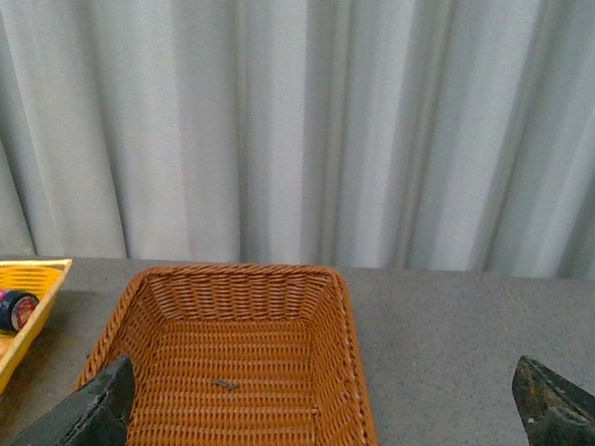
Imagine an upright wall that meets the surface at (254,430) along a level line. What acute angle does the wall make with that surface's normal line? 2 degrees
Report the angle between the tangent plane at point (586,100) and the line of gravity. 2 degrees
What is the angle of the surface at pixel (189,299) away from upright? 21 degrees
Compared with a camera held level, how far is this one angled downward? 25 degrees
